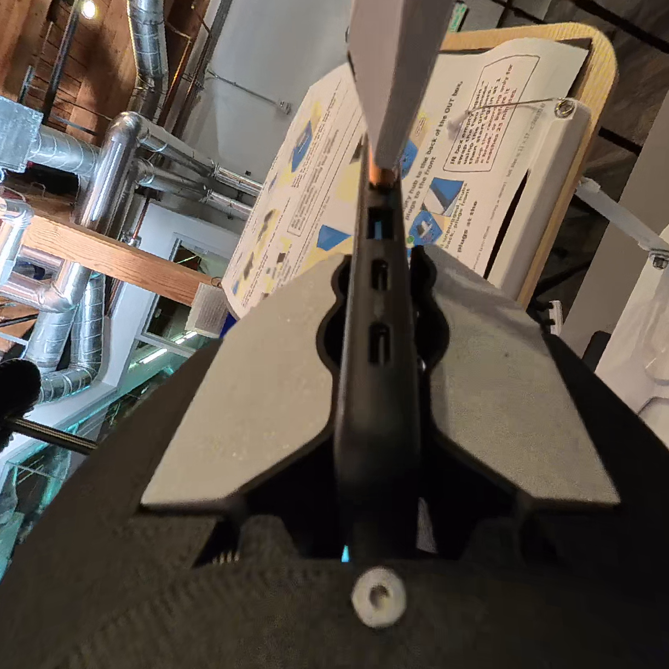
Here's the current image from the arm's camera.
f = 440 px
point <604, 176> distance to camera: 1.89 m
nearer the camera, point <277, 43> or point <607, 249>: point <607, 249>
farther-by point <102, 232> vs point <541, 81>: 2.62 m
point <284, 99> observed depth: 4.22 m
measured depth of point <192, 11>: 3.51 m
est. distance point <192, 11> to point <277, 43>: 0.88 m
